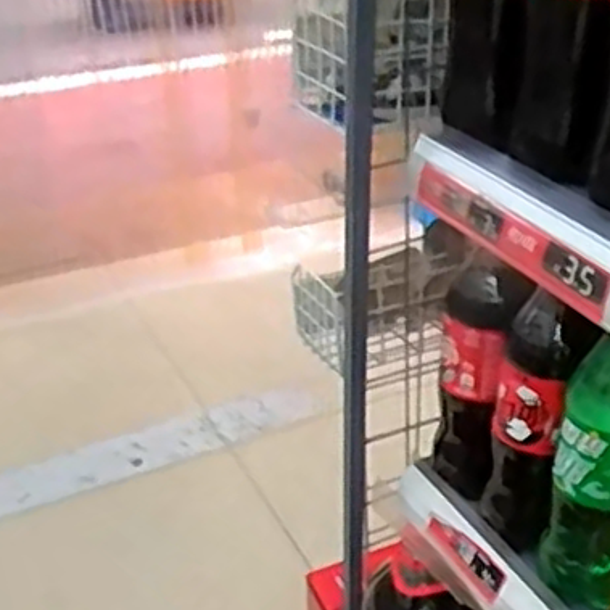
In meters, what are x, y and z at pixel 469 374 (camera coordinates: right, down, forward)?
(0.128, 0.054, 0.729)

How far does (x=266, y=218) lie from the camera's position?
238.7cm

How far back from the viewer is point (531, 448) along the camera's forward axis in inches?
26.54

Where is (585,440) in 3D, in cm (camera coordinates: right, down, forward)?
(18.4, 8.9, 60.4)

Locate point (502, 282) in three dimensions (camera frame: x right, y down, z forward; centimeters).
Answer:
(15.0, -1.6, 70.9)

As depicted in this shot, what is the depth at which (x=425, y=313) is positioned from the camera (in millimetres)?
833

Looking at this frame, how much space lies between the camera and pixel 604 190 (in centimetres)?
55.0

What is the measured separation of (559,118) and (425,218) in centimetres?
19.8

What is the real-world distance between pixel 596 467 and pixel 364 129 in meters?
0.29

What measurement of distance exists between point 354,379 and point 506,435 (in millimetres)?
158

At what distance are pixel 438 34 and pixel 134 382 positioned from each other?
143.1cm

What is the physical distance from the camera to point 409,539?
0.83 m

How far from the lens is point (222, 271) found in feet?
6.81

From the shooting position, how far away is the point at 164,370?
6.645ft

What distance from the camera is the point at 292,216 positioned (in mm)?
2392

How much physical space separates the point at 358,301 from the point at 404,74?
175 millimetres

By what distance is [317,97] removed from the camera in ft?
2.56

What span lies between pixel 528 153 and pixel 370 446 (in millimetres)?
333
